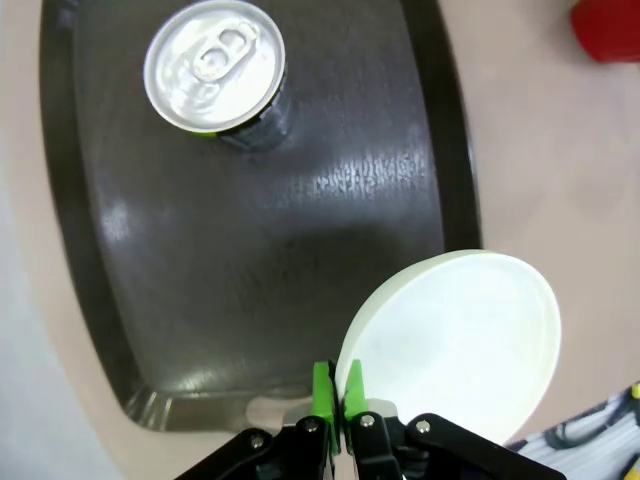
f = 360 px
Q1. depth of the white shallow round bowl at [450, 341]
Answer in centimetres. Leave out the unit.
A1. 15.3

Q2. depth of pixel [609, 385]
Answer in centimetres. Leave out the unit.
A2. 33.8

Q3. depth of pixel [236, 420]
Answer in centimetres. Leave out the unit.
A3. 25.3

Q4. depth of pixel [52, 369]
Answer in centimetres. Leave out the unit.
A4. 24.7

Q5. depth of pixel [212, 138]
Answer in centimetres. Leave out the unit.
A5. 21.2

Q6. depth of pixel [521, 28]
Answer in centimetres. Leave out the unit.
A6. 23.7

